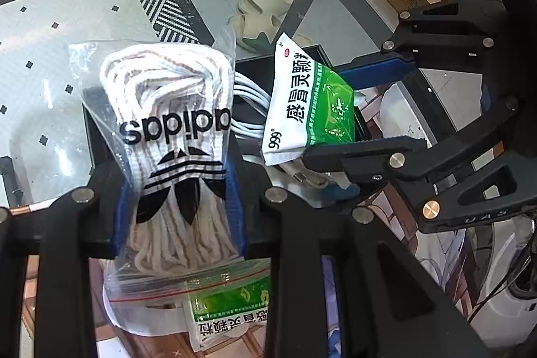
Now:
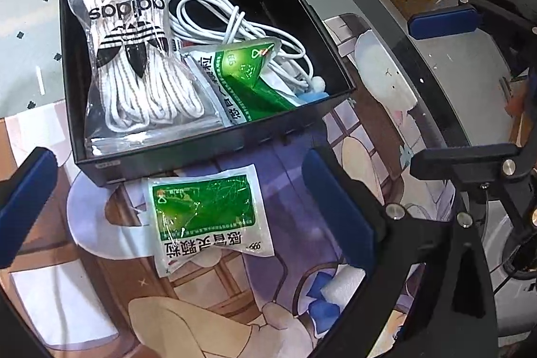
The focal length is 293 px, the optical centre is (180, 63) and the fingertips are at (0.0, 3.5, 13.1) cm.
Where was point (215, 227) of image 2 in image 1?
[245, 307]
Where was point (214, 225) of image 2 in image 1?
[244, 306]
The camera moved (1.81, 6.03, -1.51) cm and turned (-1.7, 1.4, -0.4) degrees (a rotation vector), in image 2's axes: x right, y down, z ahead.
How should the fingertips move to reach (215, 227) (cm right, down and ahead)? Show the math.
Same point in image 1: (245, 307)
Lens distortion: too large to triangulate
Depth by eye ≈ 16.9 cm
Right of the camera ≈ 2.3 cm
Down from the camera ≈ 10.7 cm
From the fingertips = (right, down, depth) - fingertips = (2.3, 10.7, 16.9) - (0.0, 3.5, 13.1) = (2.3, 7.2, 3.8) cm
Would closing now pinch that exact spot? no
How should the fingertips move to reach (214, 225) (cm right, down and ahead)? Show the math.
Same point in image 1: (244, 306)
Lens distortion: too large to triangulate
Depth by eye ≈ 17.0 cm
Right of the camera ≈ 2.2 cm
Down from the camera ≈ 10.6 cm
From the fingertips = (right, down, depth) - fingertips = (2.2, 10.6, 17.0) - (0.0, 3.5, 13.1) = (2.2, 7.1, 3.9) cm
Would closing now pinch that exact spot? no
